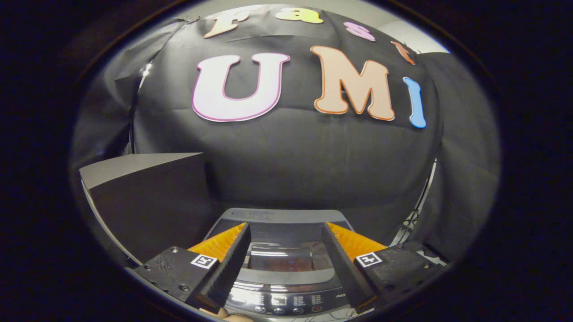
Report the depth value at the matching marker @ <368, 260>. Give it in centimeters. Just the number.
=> 6.3
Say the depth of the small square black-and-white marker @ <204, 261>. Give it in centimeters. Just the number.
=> 5.9
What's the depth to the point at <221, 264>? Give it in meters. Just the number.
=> 0.067
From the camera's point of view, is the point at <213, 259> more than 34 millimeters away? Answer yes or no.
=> Yes
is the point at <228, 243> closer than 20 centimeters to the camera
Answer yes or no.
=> Yes
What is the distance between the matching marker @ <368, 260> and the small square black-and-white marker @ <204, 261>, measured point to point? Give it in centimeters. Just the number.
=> 10.1
